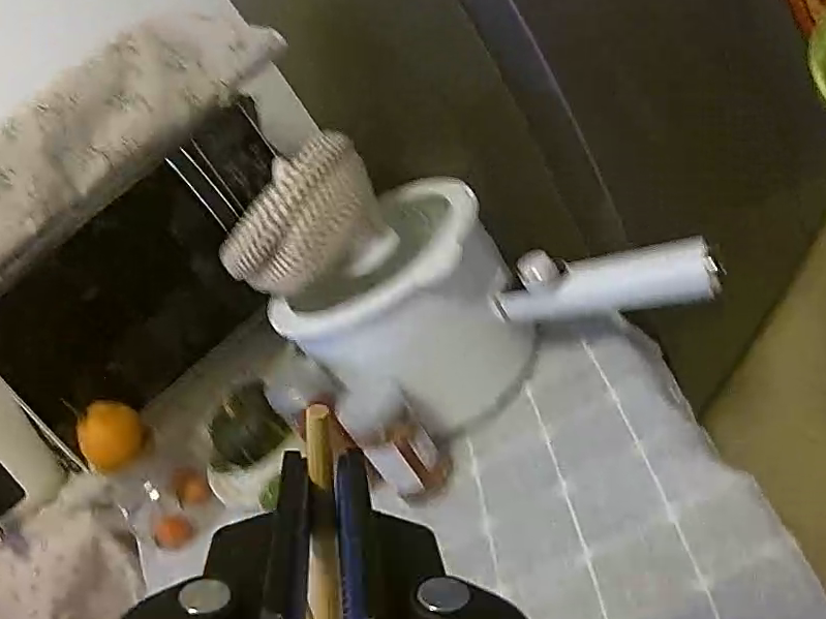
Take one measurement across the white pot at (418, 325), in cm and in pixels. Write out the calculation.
True size: about 19.3 cm
Edges: (350, 386), (496, 248)
Size in the image = sqrt((496 - 350)^2 + (386 - 248)^2) = 201 px
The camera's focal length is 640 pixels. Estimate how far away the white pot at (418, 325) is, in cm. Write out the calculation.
Distance = focal length * true size / size in the image = 640 * 19.3 / 201 = 61.5 cm
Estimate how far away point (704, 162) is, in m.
0.690
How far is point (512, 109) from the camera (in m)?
0.662
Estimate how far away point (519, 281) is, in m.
0.579
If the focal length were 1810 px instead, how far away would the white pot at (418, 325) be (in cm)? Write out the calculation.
Distance = focal length * true size / size in the image = 1810 * 19.3 / 201 = 173.8 cm
